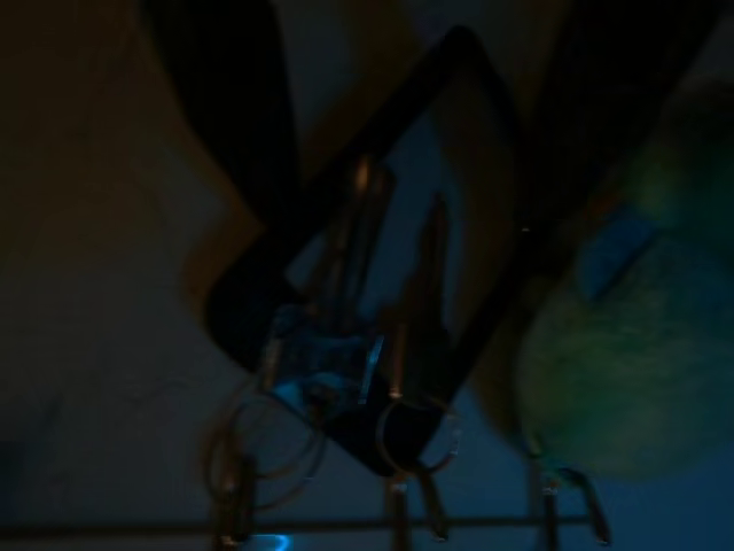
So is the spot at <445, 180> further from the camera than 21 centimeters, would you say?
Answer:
No
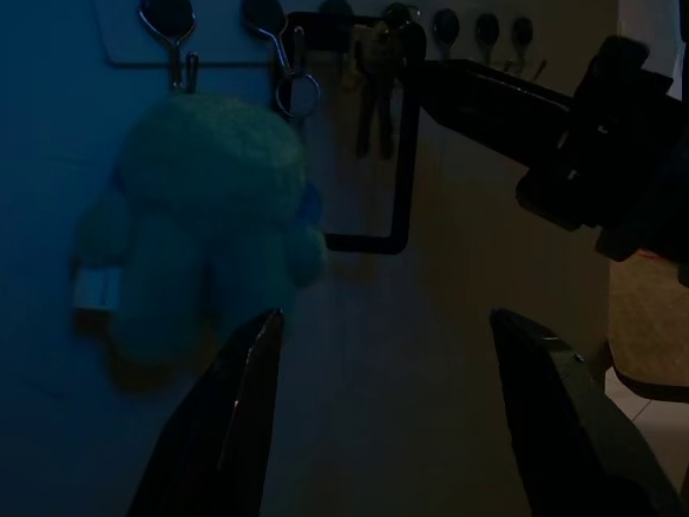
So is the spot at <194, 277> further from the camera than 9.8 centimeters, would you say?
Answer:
Yes
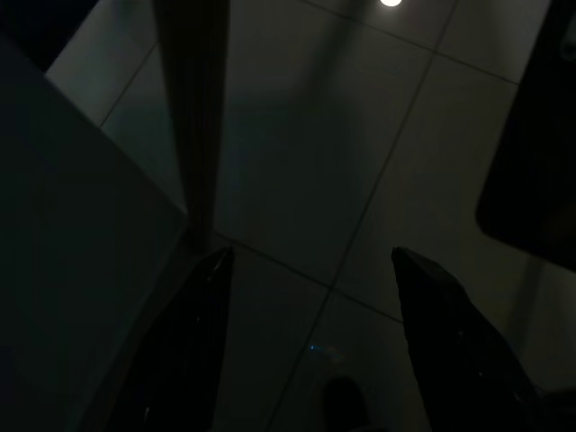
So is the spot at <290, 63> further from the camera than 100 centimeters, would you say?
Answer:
No
